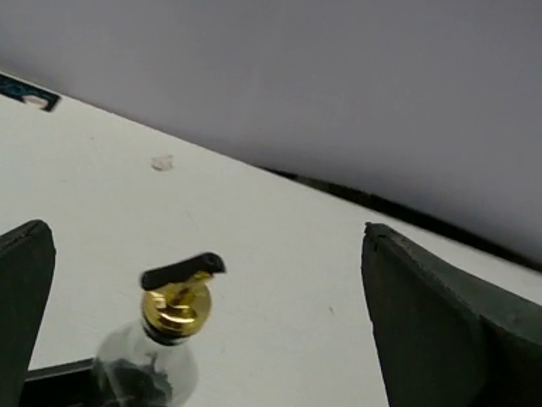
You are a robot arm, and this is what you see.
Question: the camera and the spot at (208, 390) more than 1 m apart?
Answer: no

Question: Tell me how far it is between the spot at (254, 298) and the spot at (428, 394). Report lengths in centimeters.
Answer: 51.5 cm

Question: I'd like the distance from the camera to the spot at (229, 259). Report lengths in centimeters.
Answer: 63.1 cm

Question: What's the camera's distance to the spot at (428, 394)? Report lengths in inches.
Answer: 4.1 in

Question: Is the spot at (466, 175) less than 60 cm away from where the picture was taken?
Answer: no

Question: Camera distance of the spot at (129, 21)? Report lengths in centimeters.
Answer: 61.6 cm

